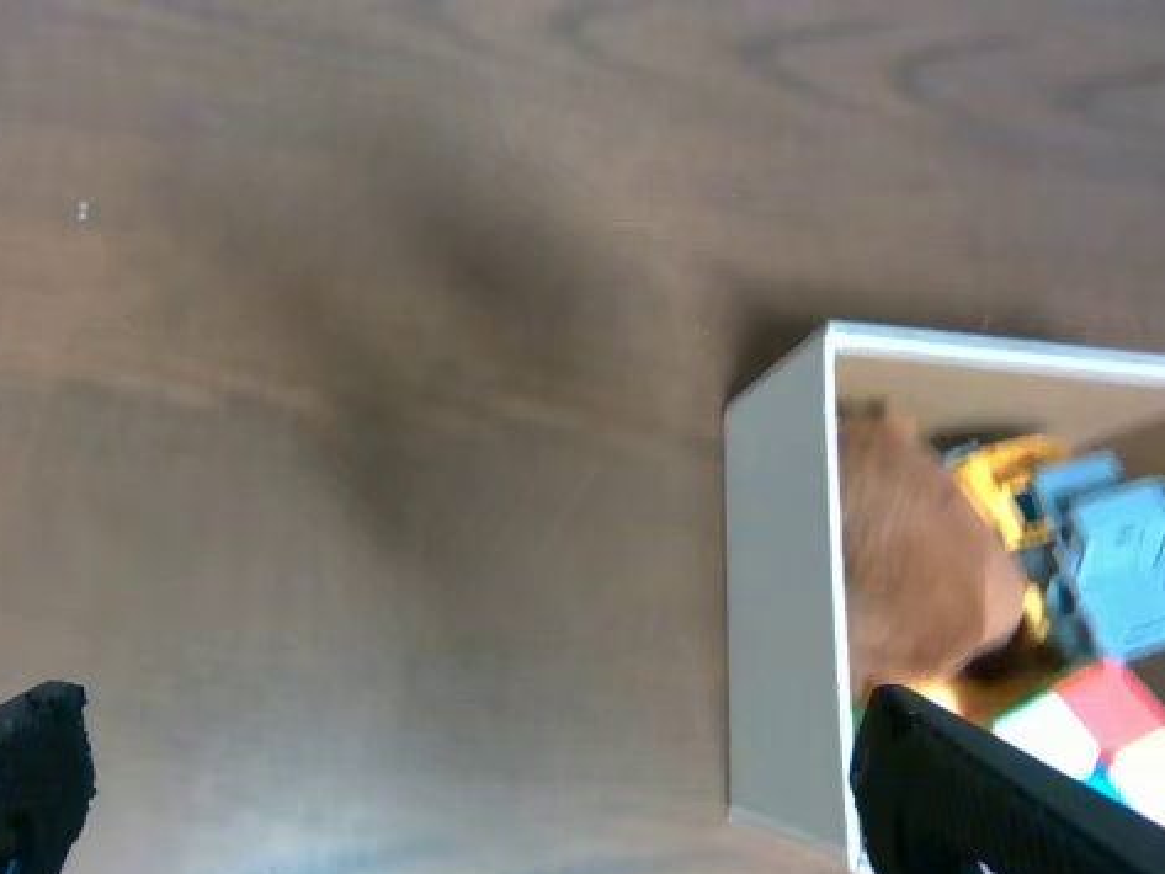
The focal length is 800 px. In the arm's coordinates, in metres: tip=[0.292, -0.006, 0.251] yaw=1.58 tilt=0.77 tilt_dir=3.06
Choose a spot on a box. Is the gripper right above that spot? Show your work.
Box: pixel (1136, 404)
Spot straight below the gripper: (403, 707)
Gap right in the image ≈ 0.302 m
Gap up in the image ≈ 0.124 m
Image right, in the arm's axes = (cos(yaw), sin(yaw)) = (cos(1.58), sin(1.58)) = (-0.009, 1.000)
Image up, in the arm's axes = (-sin(yaw), cos(yaw)) = (-1.000, -0.009)
Move = gap right × image right + gap up × image up = 0.302 × (-0.009, 1.000) + 0.124 × (-1.000, -0.009) = (-0.127, 0.301) m
Goal = tip + move = (0.292, -0.006) + (-0.127, 0.301) = (0.165, 0.295) m
Length of the move = √((-0.127)² + 0.301²) = 0.327 m
Lined up (within 0.02 m)? 0.327 ≥ 0.02, so no
